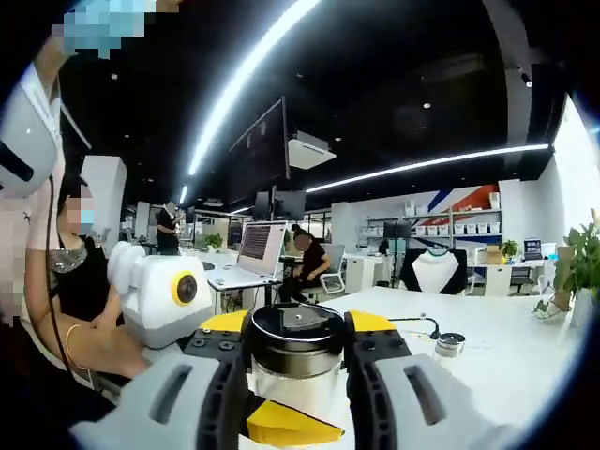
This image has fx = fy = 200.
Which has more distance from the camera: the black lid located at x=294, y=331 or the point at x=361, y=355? The black lid located at x=294, y=331.
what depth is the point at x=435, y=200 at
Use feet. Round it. 14 ft.
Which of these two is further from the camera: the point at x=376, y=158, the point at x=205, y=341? The point at x=376, y=158.
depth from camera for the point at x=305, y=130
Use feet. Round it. 10 ft.
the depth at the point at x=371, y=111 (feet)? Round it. 8 ft.
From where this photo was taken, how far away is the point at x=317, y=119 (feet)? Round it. 9 ft.
